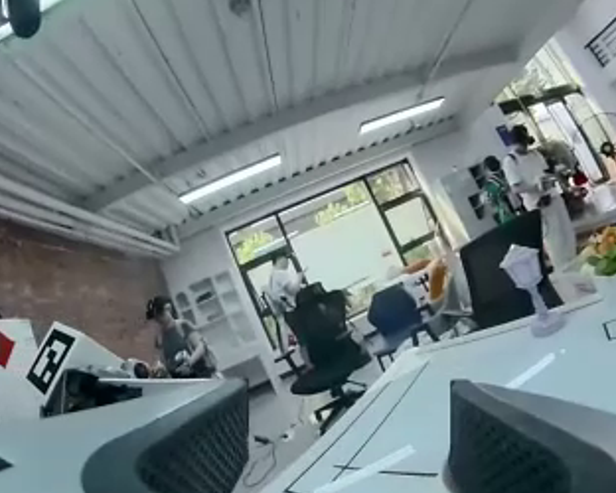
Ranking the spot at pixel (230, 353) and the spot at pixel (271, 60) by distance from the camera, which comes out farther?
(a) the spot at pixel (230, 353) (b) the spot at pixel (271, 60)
(a) the spot at pixel (230, 353)
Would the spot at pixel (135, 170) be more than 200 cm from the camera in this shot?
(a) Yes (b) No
(a) Yes
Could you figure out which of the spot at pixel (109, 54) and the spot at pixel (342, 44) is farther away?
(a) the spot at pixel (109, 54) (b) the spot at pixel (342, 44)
(b) the spot at pixel (342, 44)
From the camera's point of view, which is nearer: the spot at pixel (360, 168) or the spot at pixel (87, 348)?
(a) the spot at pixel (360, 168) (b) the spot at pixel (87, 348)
(b) the spot at pixel (87, 348)
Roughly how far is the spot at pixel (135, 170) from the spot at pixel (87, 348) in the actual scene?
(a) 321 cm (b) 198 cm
(a) 321 cm
